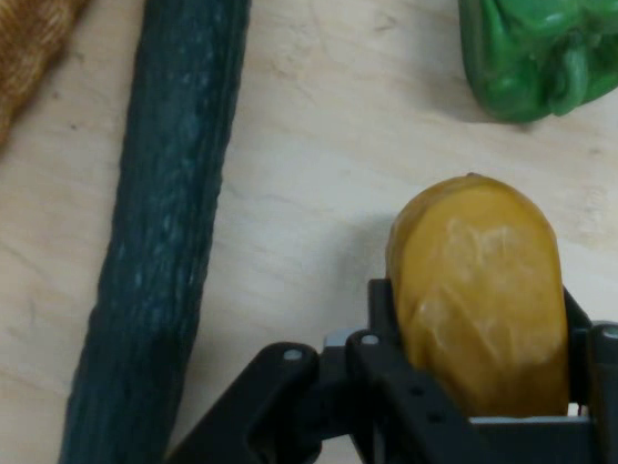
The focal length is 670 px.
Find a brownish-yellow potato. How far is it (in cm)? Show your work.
Location: (472, 249)
Edge pixels: (395, 305), (563, 290)
Span in the image = sqrt((563 - 395)^2 + (305 - 290)^2) = 169 px
True span ≈ 4.1 cm
Depth = focal length * true span / span in the image = 670 * 4.1 / 169 = 16.3 cm
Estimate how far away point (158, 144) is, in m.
0.233
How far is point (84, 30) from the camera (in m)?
0.277
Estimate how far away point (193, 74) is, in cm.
23.8
